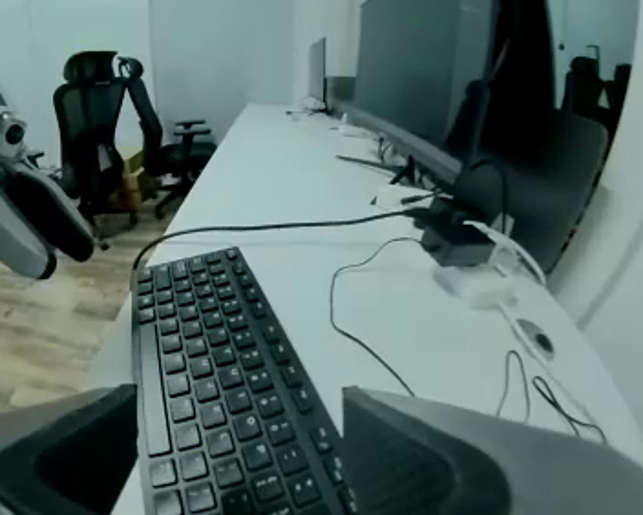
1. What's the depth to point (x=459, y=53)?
36cm
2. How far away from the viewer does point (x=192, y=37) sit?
172cm
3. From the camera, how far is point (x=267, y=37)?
186cm
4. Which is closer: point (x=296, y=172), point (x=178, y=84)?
point (x=296, y=172)
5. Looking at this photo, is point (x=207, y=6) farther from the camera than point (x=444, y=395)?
yep
